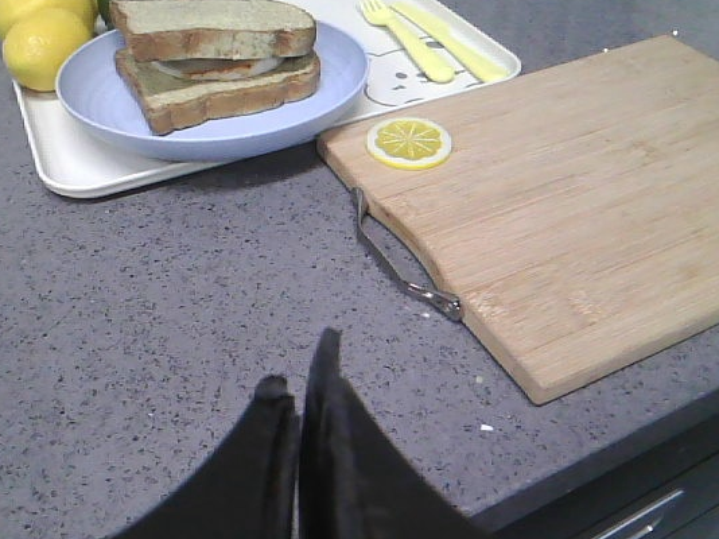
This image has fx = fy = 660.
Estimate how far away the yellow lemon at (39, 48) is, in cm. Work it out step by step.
Actual size ≈ 6.8 cm
Edges: (17, 80), (67, 9)
Size in pixels = √((67 - 17)² + (80 - 9)²) = 87 px
Depth = focal length · actual size / size in pixels = 660 · 6.8 / 87 = 51.6 cm
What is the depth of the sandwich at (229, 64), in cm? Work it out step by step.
Actual size ≈ 15.2 cm
Edges: (116, 68), (320, 61)
Size in pixels = √((320 - 116)² + (68 - 61)²) = 204 px
Depth = focal length · actual size / size in pixels = 660 · 15.2 / 204 = 49.2 cm
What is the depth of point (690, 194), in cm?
40.4
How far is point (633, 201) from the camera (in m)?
0.400
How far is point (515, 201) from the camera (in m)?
0.401
